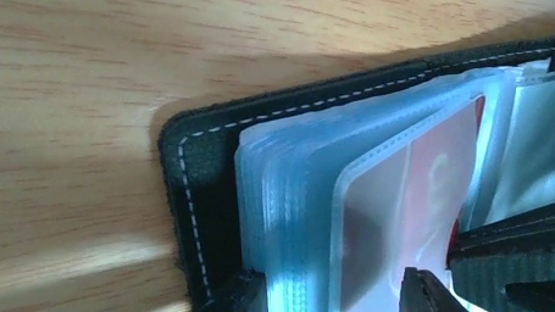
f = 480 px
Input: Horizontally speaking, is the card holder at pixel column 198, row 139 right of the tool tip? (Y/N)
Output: N
